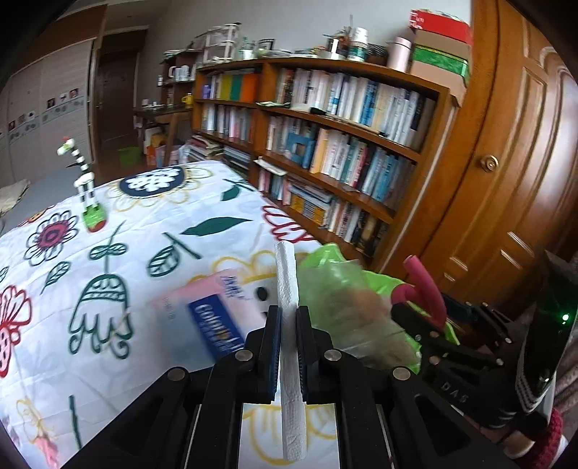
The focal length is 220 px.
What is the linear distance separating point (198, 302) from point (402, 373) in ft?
0.530

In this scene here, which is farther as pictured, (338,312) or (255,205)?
(255,205)

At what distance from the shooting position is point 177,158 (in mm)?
1591

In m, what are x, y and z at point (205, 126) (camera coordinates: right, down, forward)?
(-0.642, -0.960, 1.379)

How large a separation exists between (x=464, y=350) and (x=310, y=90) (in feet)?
3.411

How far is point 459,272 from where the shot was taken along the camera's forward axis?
0.791 metres

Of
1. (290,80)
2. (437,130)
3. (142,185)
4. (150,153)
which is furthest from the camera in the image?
(150,153)

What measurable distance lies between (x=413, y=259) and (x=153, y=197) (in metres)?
0.425

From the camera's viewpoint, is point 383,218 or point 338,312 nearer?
point 338,312

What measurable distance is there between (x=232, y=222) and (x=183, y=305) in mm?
198

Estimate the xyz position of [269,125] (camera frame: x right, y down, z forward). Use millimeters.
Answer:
(-109, -666, 1006)

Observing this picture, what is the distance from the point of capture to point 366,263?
3.013 feet

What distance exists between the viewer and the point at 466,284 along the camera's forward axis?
0.782 m

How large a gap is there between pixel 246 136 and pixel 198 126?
1.875ft

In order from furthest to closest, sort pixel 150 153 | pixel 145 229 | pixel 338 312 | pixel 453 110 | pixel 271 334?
pixel 150 153, pixel 453 110, pixel 145 229, pixel 338 312, pixel 271 334

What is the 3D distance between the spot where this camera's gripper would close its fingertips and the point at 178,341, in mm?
94

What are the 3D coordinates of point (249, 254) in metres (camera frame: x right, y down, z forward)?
(-0.056, 0.001, 0.300)

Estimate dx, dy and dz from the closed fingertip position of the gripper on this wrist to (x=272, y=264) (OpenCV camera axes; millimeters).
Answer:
(-23, -20, 165)

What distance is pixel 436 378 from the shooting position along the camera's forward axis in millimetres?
99

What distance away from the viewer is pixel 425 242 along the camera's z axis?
2.861 ft

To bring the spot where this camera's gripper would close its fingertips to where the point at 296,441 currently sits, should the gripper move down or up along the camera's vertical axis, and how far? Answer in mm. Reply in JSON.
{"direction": "down", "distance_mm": 58}

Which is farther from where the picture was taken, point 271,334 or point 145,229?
point 145,229

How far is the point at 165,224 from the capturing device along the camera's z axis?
0.309m

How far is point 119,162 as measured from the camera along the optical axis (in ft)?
6.870

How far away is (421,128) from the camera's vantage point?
1.895 ft

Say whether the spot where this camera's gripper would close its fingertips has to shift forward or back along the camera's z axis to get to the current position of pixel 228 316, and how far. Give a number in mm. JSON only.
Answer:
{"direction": "forward", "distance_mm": 43}

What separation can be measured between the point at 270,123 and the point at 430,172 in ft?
2.614
